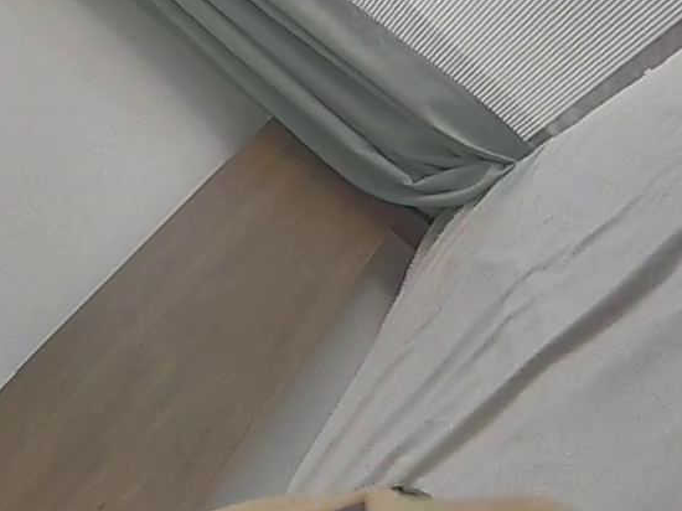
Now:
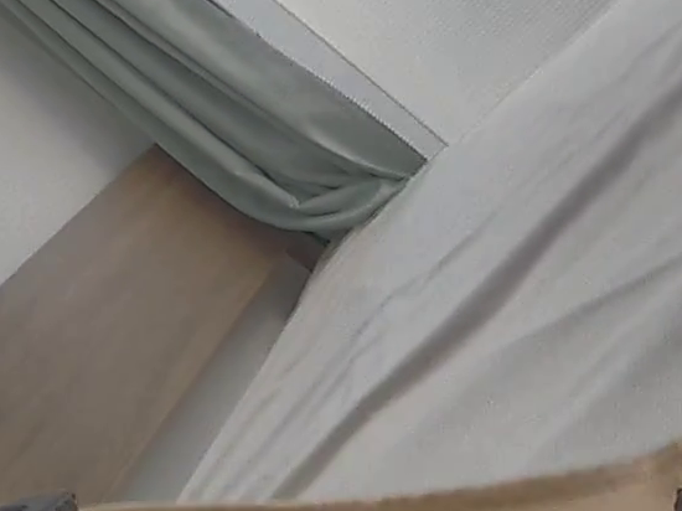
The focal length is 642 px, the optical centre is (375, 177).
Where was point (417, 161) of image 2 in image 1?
[521, 146]
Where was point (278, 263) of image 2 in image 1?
[385, 236]
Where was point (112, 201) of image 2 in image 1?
[236, 172]
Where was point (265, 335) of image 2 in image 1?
[375, 302]
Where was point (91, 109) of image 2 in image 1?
[209, 84]
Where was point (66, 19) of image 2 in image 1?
out of view
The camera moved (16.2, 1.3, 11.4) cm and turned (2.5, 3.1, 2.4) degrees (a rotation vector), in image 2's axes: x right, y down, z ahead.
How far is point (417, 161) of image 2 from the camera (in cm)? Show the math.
In image 1: (521, 146)
Lens distortion: small
With the camera's turn undone = (521, 146) rotated by (-2.5, -3.1, -2.4) degrees = (484, 169)
Parallax in x = 484 - 417 = 67 px
Pixels from centre = 484 - 375 = 109 px
Depth = (focal length * move right - pixels from centre * move ahead) / parallax = (642 * 16.2 - 109 * 11.4) / 67 = (10400.4 - 1242.6) / 67 = 9157.8 / 67 = 136.7 cm
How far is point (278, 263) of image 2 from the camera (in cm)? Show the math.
In image 1: (385, 236)
Lens distortion: small
With the camera's turn undone = (385, 236) rotated by (-2.5, -3.1, -2.4) degrees = (353, 265)
Parallax in x = 353 - 278 = 75 px
Pixels from centre = 353 - 375 = -22 px
Depth = (focal length * move right - pixels from centre * move ahead) / parallax = (642 * 16.2 - (-22) * 11.4) / 75 = (10400.4 - (-250.8)) / 75 = 10651.2 / 75 = 142.0 cm
